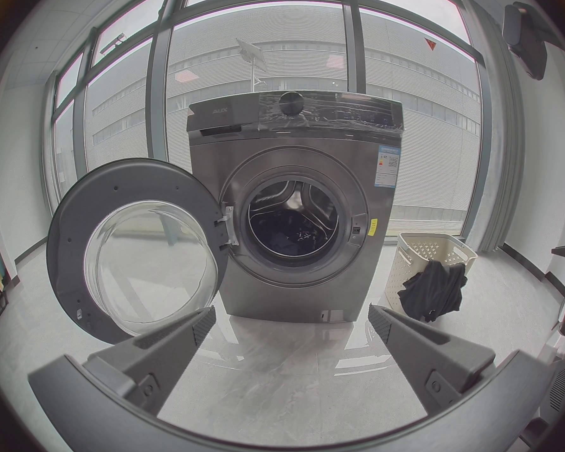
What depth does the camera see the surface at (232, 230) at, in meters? 0.507
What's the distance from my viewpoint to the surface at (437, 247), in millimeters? 680
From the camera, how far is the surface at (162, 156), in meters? 1.091
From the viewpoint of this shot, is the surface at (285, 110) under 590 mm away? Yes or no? yes
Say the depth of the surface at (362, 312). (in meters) 0.689
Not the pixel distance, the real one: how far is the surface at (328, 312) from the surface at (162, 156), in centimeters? 153.7
